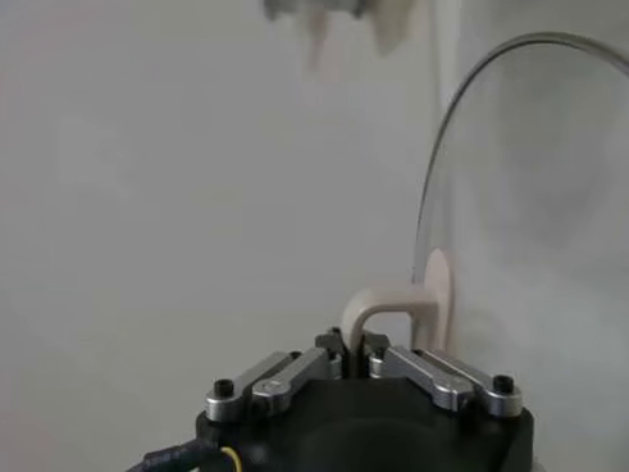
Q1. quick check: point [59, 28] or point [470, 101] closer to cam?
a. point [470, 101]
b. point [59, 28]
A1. a

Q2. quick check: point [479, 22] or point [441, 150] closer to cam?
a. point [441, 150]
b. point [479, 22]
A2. b

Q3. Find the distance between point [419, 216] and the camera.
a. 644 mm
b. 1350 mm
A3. a

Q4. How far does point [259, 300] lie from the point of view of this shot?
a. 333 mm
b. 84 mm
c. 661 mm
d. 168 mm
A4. c

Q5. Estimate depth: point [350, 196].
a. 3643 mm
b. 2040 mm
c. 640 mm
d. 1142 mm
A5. c

